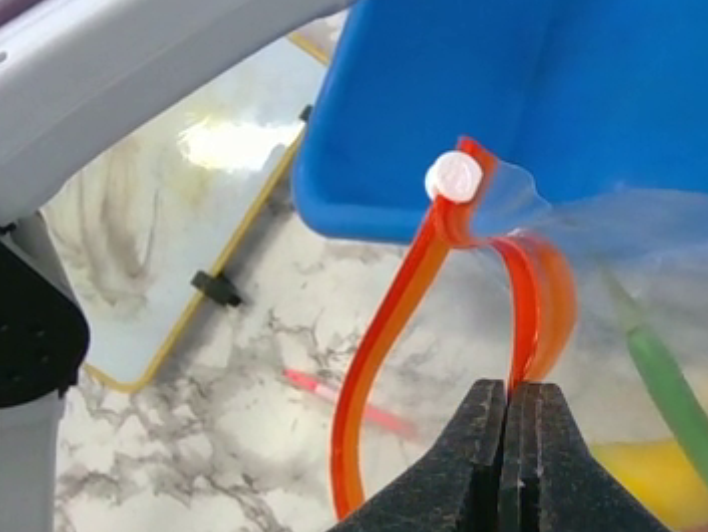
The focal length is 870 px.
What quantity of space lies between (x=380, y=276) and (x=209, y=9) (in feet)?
0.899

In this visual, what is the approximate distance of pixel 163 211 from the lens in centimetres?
69.4

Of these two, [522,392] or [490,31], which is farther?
[490,31]

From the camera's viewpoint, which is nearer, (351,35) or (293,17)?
(293,17)

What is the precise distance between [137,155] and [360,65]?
261 mm

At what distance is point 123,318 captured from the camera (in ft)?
2.318

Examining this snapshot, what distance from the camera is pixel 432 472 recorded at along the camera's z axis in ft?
0.330

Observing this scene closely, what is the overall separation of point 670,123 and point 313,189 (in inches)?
7.89

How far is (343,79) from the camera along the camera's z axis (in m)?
0.485

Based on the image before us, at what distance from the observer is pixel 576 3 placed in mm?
553

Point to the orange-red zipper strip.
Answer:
[544,306]

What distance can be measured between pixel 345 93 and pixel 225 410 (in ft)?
0.932

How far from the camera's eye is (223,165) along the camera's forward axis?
68.3 centimetres

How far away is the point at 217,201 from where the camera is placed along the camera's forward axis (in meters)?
0.686

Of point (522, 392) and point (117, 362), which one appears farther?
point (117, 362)

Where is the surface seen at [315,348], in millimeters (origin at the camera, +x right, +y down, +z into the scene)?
(-23, 57, 620)

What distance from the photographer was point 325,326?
62.1 cm

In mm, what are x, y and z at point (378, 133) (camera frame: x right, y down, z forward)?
(15, -74, 498)
